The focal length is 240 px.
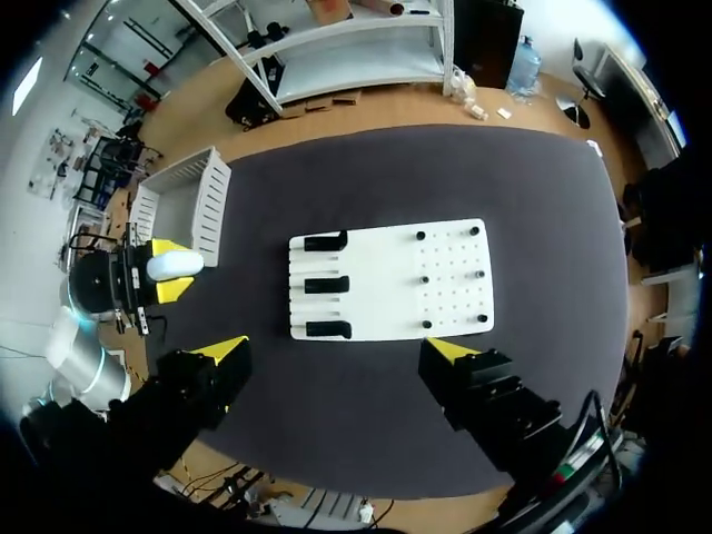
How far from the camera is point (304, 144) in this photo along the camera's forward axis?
1.312ft

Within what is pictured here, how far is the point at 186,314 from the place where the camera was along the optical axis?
0.415 meters

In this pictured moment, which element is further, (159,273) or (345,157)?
(345,157)

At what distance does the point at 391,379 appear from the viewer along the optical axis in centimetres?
29.8

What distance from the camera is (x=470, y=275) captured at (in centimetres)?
28.8

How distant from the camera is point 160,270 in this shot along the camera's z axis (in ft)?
0.518

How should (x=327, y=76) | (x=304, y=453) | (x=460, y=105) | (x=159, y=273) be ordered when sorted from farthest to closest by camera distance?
1. (x=327, y=76)
2. (x=460, y=105)
3. (x=304, y=453)
4. (x=159, y=273)

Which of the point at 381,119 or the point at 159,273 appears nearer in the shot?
the point at 159,273

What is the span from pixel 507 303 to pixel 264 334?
379 mm

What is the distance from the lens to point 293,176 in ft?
1.292

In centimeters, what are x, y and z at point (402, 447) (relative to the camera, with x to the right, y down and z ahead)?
(9.3, 29.5, 27.1)

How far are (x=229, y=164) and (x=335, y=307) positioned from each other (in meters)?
0.386

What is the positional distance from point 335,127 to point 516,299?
4.412ft

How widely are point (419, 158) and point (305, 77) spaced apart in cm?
143.1

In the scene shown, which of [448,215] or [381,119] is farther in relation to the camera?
[381,119]

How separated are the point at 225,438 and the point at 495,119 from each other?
1816mm

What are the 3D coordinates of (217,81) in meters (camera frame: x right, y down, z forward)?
(-1.414, -2.015, 1.805)

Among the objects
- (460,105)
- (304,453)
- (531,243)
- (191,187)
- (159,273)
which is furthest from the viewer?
(460,105)

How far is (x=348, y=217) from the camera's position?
0.353 metres

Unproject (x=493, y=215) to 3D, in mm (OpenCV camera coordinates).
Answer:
(224, -66, 294)

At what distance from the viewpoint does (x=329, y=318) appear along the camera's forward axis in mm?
330

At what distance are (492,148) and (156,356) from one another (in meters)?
0.869

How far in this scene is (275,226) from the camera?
1.267 ft
